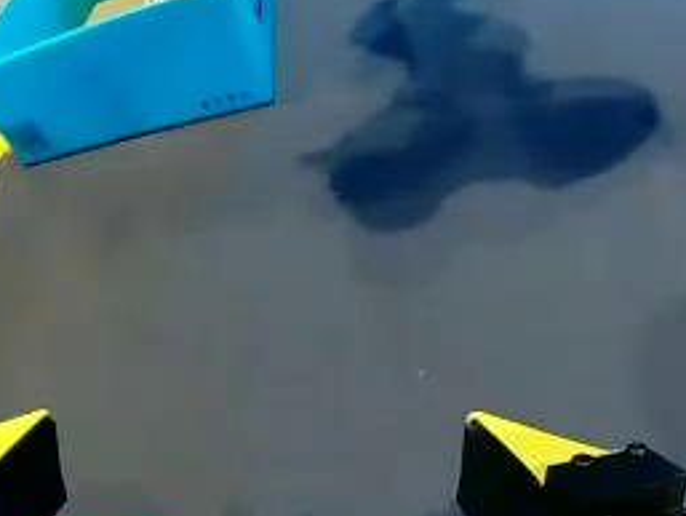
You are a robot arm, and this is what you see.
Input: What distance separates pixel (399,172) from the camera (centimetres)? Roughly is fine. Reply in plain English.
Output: About 45 centimeters.
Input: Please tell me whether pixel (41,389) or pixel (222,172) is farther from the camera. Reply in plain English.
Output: Pixel (222,172) sits farther back.
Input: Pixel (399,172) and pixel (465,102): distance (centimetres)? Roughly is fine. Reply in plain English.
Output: Around 10 centimeters.
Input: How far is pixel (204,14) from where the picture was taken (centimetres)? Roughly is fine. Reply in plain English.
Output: Roughly 44 centimeters from the viewpoint.
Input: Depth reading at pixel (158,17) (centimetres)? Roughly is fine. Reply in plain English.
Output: Around 44 centimeters.
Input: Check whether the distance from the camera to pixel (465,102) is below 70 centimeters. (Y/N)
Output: Y
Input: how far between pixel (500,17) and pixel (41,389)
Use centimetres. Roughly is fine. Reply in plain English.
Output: 56 centimeters
